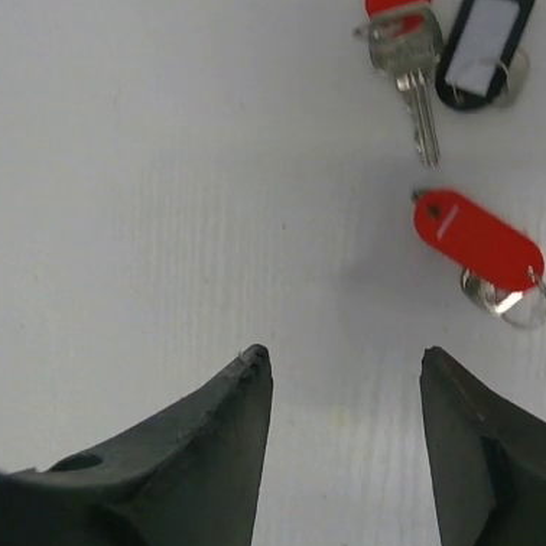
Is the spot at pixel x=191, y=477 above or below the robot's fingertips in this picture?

Below.

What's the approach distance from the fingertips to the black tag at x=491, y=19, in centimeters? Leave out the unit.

9.9

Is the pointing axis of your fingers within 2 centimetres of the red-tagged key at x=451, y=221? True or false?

False.

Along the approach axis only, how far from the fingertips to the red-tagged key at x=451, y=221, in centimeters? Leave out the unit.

5.8

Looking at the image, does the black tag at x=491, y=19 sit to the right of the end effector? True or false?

True.

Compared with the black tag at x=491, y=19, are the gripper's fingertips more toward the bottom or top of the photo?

Bottom.

